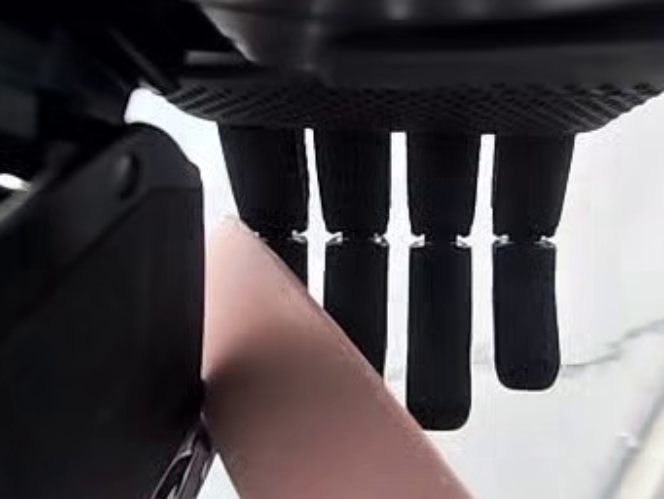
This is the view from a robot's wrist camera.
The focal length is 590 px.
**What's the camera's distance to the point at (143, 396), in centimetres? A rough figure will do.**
7

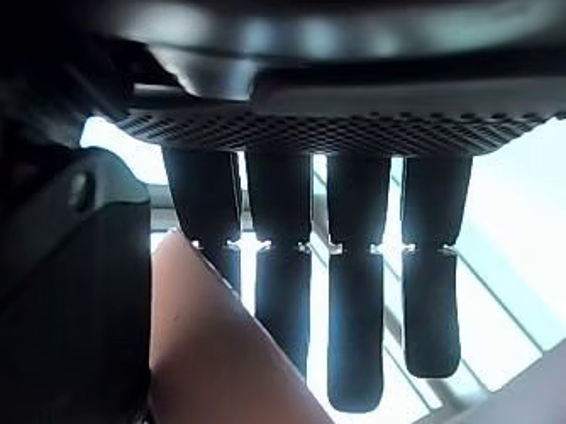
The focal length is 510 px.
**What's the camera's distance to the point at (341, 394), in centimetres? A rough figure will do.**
13

